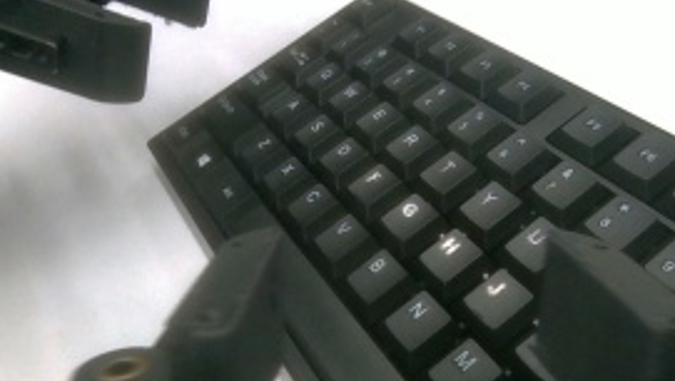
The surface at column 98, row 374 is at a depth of 63 millimeters.
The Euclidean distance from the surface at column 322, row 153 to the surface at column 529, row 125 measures 71 millimeters.
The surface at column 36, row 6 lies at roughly 139 millimeters from the camera.
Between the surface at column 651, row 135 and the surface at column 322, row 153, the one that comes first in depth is the surface at column 651, row 135.
